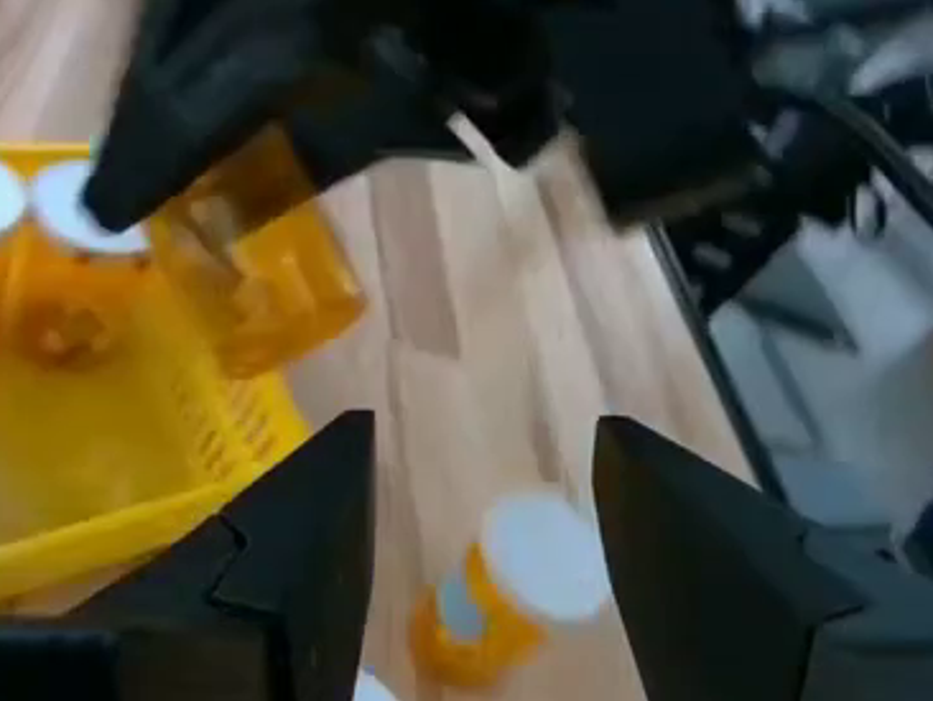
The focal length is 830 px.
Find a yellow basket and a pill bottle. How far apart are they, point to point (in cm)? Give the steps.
Yellow basket: pixel (62, 470), depth ≈ 28.0 cm
Pill bottle: pixel (526, 587), depth ≈ 25.6 cm
Gap across the image ≈ 15.8 cm
Depth gap = 28.0 - 25.6 = 2.4 cm
Distance = √(gap across the image² + depth gap²) = √(15.8² + 2.4²) = 16.0 cm
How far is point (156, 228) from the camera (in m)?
0.20
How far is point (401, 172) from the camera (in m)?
0.52
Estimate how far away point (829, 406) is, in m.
2.50
